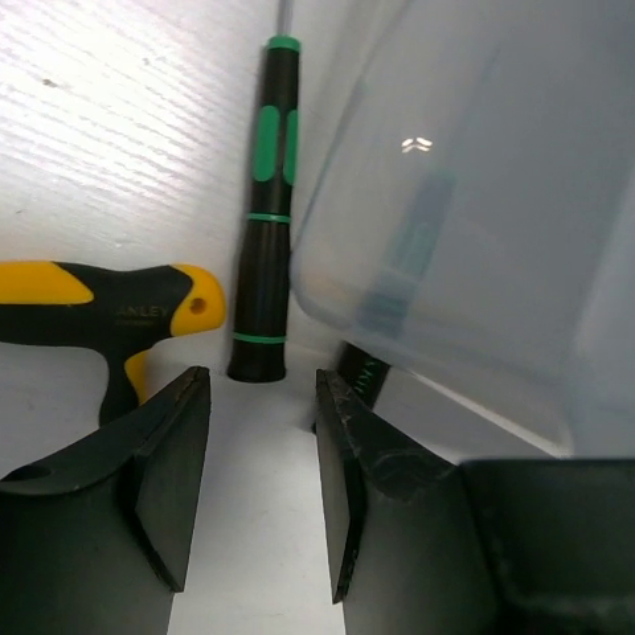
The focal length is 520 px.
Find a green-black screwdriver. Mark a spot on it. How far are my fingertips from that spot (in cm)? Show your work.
Where the fingertips would meet: at (261, 381), depth ≈ 14.9 cm
Green-black screwdriver: at (263, 225), depth ≈ 15.0 cm
Forward = object depth − fingertip depth = 15.0 − 14.9 = 0.1 cm
Right of the fingertips ≈ 0.1 cm
Down from the fingertips ≈ -4.5 cm
Straight-line distance = √(forward² + right² + down²) = √(0.1² + 0.1² + (-4.5)²) = 4.5 cm
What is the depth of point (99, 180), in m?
0.140
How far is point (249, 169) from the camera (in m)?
0.155
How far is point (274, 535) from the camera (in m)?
0.186
